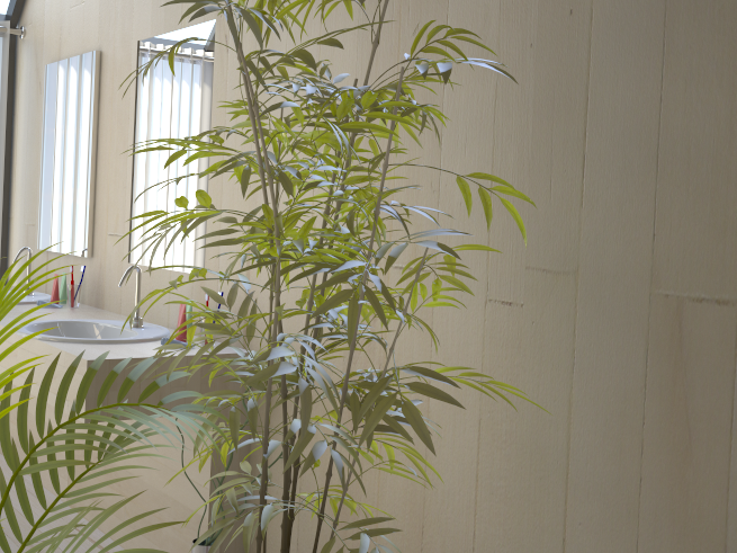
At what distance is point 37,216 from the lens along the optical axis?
4767 mm

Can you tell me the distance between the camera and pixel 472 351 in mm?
2275

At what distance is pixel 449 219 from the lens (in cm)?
234

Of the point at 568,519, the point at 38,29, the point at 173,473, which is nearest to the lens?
the point at 568,519

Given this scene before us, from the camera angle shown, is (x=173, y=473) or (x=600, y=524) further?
(x=173, y=473)

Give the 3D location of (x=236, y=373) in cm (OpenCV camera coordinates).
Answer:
(-25, 19, 192)

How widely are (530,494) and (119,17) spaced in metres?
2.73

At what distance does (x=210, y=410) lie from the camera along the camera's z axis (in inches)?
69.0

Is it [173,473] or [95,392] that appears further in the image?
[173,473]

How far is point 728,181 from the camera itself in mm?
1740

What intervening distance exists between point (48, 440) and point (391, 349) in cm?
62

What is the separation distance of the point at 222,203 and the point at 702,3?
1839mm

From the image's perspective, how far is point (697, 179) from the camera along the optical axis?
5.88ft

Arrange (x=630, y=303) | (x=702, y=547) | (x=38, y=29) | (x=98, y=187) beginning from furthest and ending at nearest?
(x=38, y=29), (x=98, y=187), (x=630, y=303), (x=702, y=547)

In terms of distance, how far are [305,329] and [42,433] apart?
0.49 m

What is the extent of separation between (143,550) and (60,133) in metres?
3.45

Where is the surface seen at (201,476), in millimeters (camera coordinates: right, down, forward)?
(-507, 609, 3055)

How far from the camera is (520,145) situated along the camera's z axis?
7.05 ft

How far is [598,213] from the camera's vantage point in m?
1.98

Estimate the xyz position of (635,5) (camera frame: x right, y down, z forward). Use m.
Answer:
(0.51, -0.52, 1.90)

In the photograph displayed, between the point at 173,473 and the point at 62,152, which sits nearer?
the point at 173,473

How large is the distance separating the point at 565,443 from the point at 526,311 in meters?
0.29

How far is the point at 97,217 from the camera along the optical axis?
4.14 m
